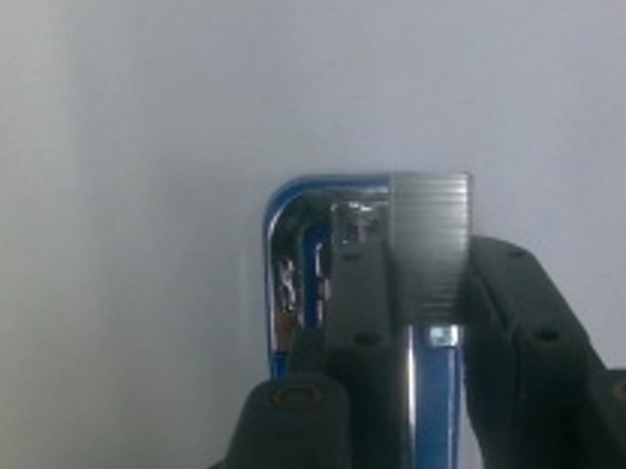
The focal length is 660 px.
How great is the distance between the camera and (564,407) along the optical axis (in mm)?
74

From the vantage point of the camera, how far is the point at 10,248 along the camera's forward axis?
0.675 feet

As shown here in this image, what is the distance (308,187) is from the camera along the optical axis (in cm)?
18.6

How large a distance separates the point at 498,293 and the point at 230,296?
0.124 metres

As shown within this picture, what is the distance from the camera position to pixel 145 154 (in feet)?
0.662

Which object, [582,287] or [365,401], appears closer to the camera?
[365,401]

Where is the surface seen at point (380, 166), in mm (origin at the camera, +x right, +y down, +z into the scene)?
(21, -20, 198)

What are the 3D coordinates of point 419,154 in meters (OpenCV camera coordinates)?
(0.033, -0.024, 0.197)

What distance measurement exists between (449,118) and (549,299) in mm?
119

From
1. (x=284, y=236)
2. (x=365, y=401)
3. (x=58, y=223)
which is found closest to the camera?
(x=365, y=401)

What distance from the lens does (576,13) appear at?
19.2 cm

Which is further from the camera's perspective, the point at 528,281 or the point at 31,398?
the point at 31,398

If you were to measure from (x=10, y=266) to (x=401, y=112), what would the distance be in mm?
127

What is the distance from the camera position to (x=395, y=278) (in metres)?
0.111

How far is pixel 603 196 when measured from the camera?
0.194 meters

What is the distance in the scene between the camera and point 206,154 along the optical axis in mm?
201

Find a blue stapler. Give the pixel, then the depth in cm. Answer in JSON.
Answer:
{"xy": [302, 260], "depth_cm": 18.2}

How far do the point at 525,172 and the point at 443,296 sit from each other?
99mm
